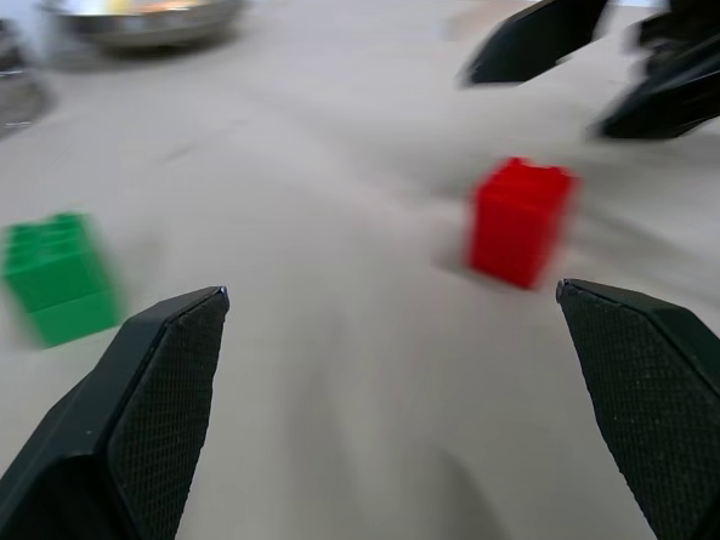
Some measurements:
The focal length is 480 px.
Q1. How far back from the lens is the red cube near (519, 220) in millimetres? Answer in JSON.
A1. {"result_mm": 177}

Q2. What's the 3D distance the green cube near (57, 279) to the red cube near (519, 220) in millimetres? Answer in JSON.
A2. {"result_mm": 165}

Q3. How far away does the green cube near (57, 279) sit from the point where this was shot in millimetres? Answer in JSON.
A3. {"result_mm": 163}

Q4. Give me the difference in range between the surface at (481, 270) and the surface at (164, 467), the first being farther. Measure in millimetres. Answer in JSON.
A4. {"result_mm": 133}

